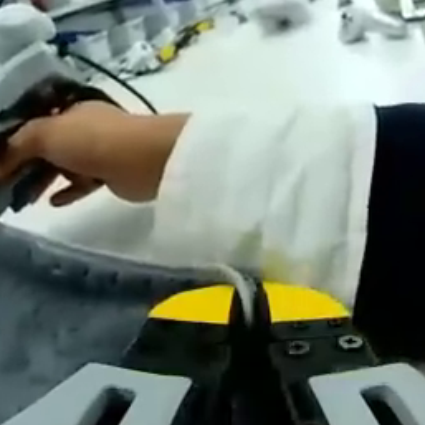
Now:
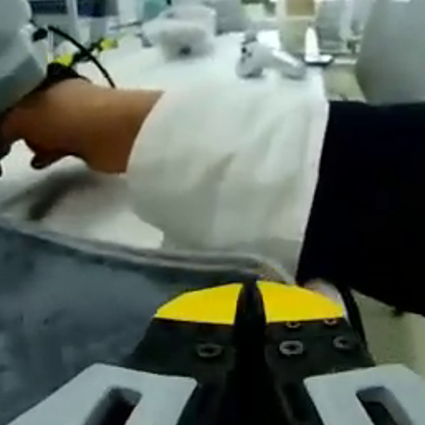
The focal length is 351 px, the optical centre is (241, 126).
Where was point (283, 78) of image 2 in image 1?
[387, 40]
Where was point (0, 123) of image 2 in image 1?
moved
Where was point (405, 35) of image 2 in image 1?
out of view
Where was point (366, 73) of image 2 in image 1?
out of view
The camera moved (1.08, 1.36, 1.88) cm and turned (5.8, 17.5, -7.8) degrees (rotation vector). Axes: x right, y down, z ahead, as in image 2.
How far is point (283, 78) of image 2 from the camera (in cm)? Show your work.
Same point in image 1: (387, 40)
Lens distortion: too large to triangulate
Estimated depth ≈ 55.5 cm
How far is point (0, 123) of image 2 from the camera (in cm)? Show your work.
Same point in image 1: it moved, so can't triangulate
Estimated depth ≈ 19.0 cm
